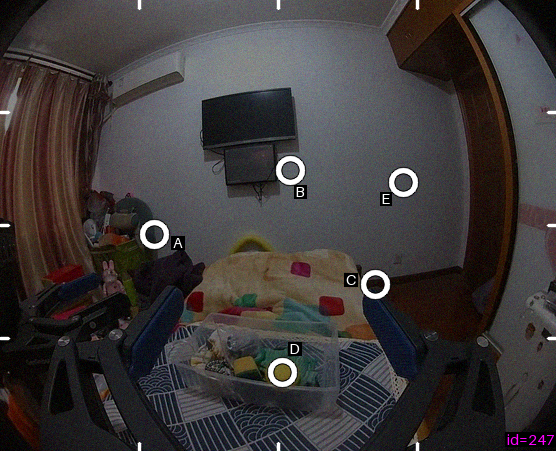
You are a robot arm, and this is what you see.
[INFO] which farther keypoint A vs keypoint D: keypoint A
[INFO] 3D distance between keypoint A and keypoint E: 2180 mm
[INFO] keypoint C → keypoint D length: 1742 mm
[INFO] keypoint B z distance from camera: 1586 mm
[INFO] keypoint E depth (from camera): 1522 mm
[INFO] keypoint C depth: 1704 mm
